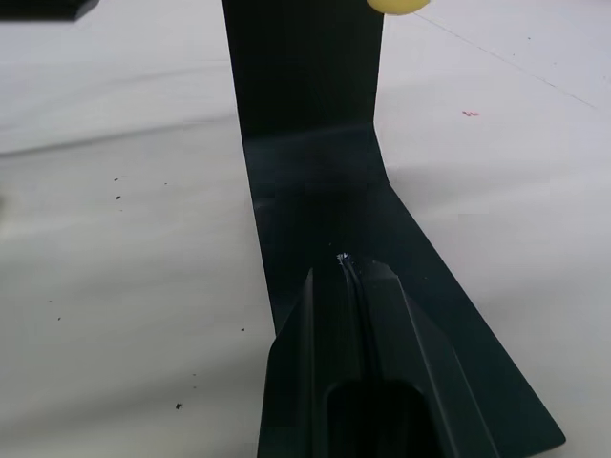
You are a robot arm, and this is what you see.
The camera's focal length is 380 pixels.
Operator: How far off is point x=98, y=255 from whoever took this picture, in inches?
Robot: 4.8 in
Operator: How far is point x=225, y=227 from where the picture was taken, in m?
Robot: 0.124 m
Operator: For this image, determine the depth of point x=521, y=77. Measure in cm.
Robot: 21.3 cm
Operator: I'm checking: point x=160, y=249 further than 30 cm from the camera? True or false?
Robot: False
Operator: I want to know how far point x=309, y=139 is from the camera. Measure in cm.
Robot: 14.3 cm
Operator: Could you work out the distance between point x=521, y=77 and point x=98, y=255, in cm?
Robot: 23.2 cm
